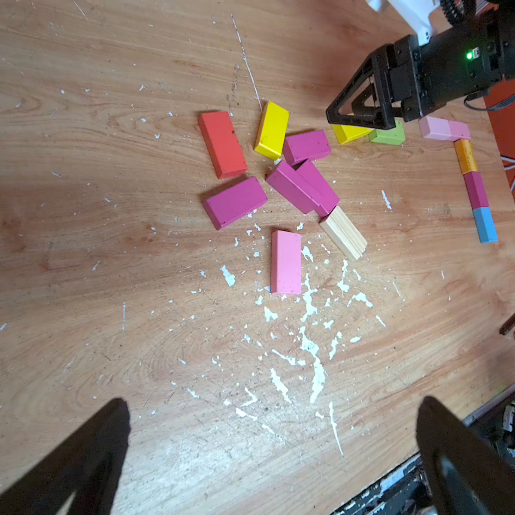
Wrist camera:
In gripper coordinates, the offset from the fingertips to the yellow block at (275, 115) is 0.3cm right, 6.7cm up and 29.1cm forward.
In tool coordinates, the vertical delta from the gripper's pointing axis to the green block at (395, 138) is 3.4cm up.
As far as I can tell, the green block at (395, 138) is 41.6cm from the camera.
The gap from the gripper tips to the light pink block at (286, 242) is around 21.1cm.
The side offset from the fingertips to the green block at (395, 138) works out to 17.7cm right.
